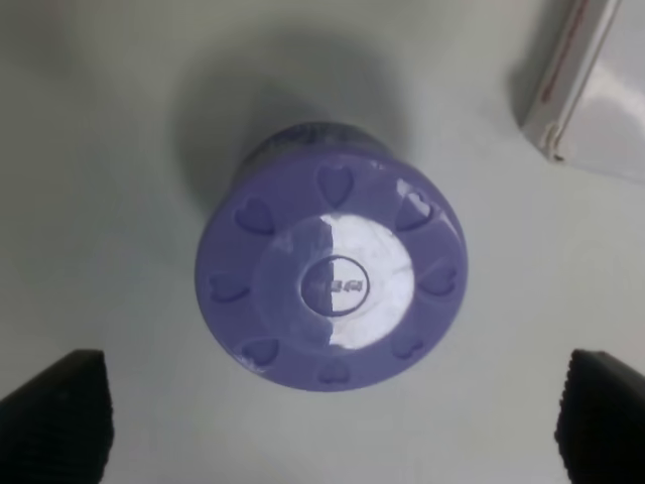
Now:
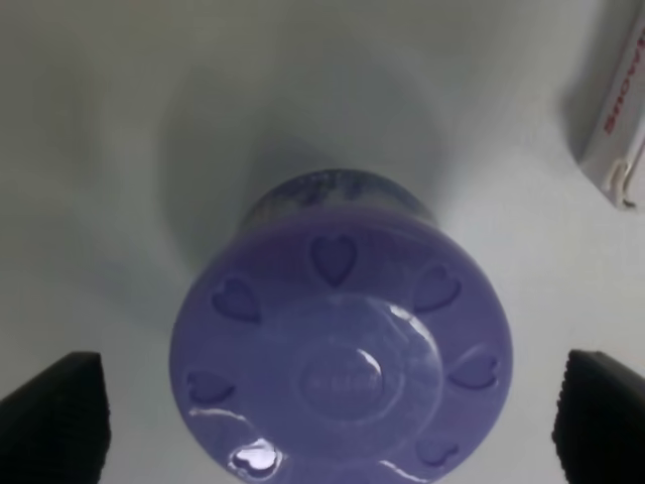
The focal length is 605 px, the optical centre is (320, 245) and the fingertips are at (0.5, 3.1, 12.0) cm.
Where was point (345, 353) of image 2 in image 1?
[339, 262]
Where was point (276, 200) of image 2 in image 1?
[278, 142]
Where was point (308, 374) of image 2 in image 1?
[309, 279]
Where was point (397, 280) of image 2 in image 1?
[384, 205]
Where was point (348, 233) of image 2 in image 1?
[347, 165]
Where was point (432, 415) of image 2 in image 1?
[404, 316]
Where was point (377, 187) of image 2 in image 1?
[358, 137]
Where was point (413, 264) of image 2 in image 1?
[397, 193]
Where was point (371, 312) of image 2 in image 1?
[362, 229]
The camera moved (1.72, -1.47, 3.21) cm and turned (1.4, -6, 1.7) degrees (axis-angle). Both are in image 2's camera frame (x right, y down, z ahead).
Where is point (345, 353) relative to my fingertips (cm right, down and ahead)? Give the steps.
Same point in image 1: (339, 262)
Lens distortion: small
With the camera's turn undone = (339, 262) rotated by (-1.4, 6, -1.7) degrees = (404, 276)
Shift in y = 276 - 353 = -77 px
Pixels from centre = 276 - 245 = 31 px
Depth = (focal length * move down - pixels from centre * move ahead) / shift = (605 * (-1.47) - 31 * 3.21) / (-77) = (-889.35 - 99.51) / (-77) = -988.86 / (-77) = 12.8 cm
Right of the camera = (x - centre x) * depth / focal length = (345 - 320) * 12.8 / 605 = 0.5 cm
Down from the camera = (y - centre y) * depth / focal length = (353 - 245) * 12.8 / 605 = 2.3 cm
From the fingertips = (right, down, depth) - fingertips = (0.5, 2.3, 12.8) - (0.5, 3.1, 12.0) = (0.0, -0.8, 0.8) cm
Between the fingers? maybe
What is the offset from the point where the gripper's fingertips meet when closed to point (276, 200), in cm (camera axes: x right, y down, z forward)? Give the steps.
Same point in image 1: (278, 142)
Lens distortion: small
With the camera's turn undone = (278, 142) rotated by (-1.4, 6, -1.7) degrees = (339, 158)
Shift in x = 339 - 276 = 63 px
Pixels from centre = 339 - 320 = 19 px
Depth = (focal length * move right - pixels from centre * move ahead) / shift = (605 * 1.72 - 19 * 3.21) / 63 = (1040.6 - 60.99) / 63 = 979.61 / 63 = 15.5 cm
Right of the camera = (x - centre x) * depth / focal length = (276 - 320) * 15.5 / 605 = -1.1 cm
Down from the camera = (y - centre y) * depth / focal length = (200 - 245) * 15.5 / 605 = -1.2 cm
From the fingertips = (right, down, depth) - fingertips = (-1.1, -1.2, 15.5) - (0.5, 3.1, 12.0) = (-1.6, -4.3, 3.5) cm
Between the fingers? no
